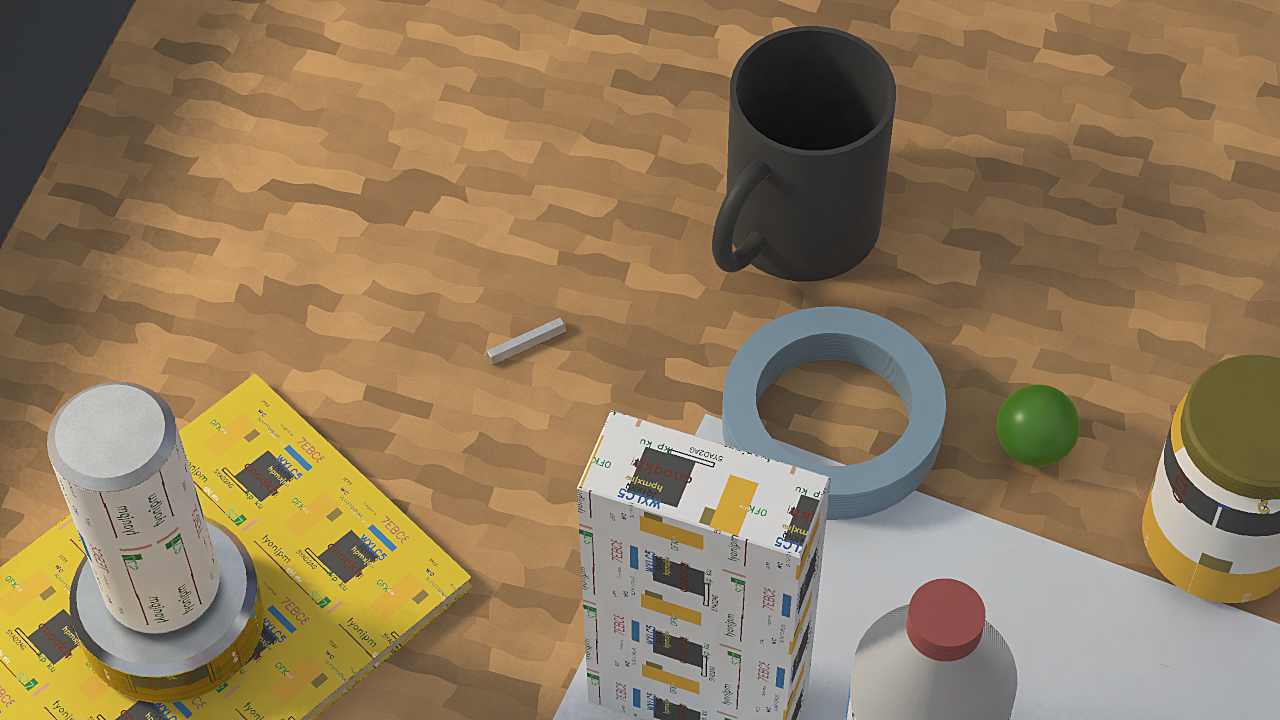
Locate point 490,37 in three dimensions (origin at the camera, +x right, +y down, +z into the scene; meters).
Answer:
(-0.081, -0.175, 1.414)

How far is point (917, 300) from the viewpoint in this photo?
4.323ft

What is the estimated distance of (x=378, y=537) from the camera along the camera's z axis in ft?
4.04

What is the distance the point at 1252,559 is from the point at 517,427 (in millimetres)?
357

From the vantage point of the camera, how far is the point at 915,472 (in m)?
1.24

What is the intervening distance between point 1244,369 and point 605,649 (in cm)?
31.1

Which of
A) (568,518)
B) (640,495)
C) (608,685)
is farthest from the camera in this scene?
(568,518)

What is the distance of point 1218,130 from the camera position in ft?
4.51

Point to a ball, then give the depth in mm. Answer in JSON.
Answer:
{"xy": [1038, 425], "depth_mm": 1233}

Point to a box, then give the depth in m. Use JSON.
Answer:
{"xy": [697, 576], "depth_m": 1.056}

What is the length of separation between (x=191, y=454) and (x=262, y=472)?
37 mm

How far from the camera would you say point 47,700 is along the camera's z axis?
118.7 cm

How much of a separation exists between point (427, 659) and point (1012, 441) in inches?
11.64

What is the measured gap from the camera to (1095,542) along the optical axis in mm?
1240

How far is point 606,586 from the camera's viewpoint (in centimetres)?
109.2

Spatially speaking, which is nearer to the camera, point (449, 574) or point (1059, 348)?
point (449, 574)

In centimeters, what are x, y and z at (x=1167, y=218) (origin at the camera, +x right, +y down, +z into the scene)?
(27.3, -7.3, 134.4)

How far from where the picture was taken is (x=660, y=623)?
110.3cm

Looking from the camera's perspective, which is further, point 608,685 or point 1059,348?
point 1059,348
